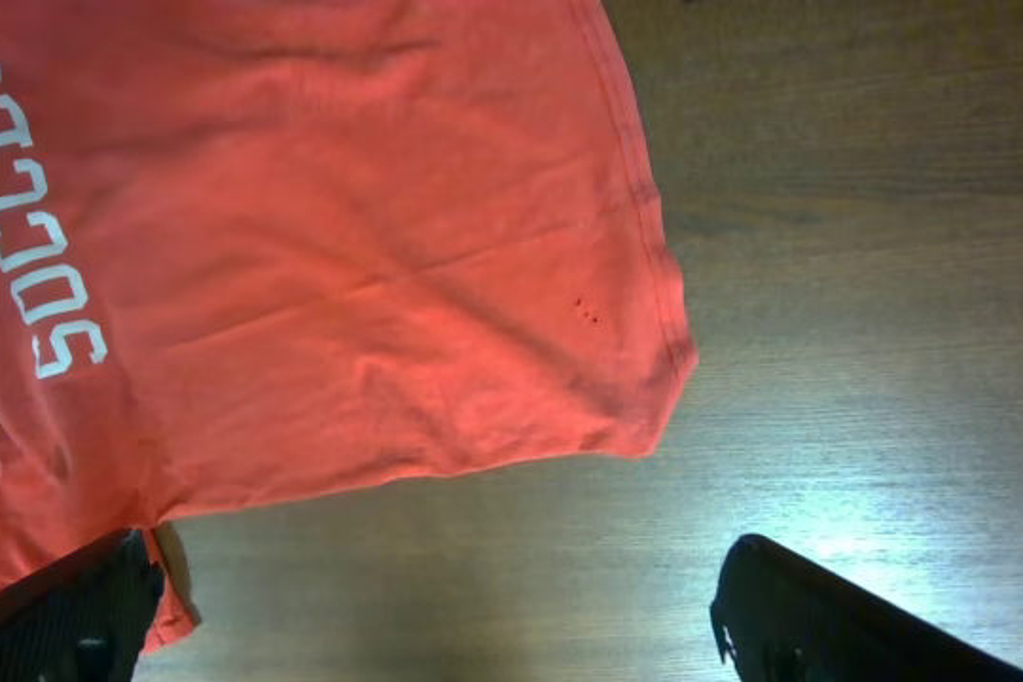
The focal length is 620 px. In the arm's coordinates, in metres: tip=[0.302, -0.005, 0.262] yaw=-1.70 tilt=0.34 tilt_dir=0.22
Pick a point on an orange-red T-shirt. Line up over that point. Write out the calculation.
Orange-red T-shirt: at (254, 228)
Where the gripper would land: (493, 350)
Offset right in the image ≈ -0.144 m
Offset up in the image ≈ 0.071 m
Image right, in the arm's axes = (cos(yaw), sin(yaw)) = (cos(-1.70), sin(-1.70)) = (-0.129, -0.992)
Image up, in the arm's axes = (-sin(yaw), cos(yaw)) = (0.992, -0.129)
Move = offset right × image right + offset up × image up = -0.144 × (-0.129, -0.992) + 0.071 × (0.992, -0.129) = (0.089, 0.134) m
Goal = tip + move = (0.302, -0.005) + (0.089, 0.134) = (0.391, 0.129) m
Distance to move = √(0.089² + 0.134²) = 0.161 m
Lined up already (within 0.02 m)? 0.161 ≥ 0.02, so no
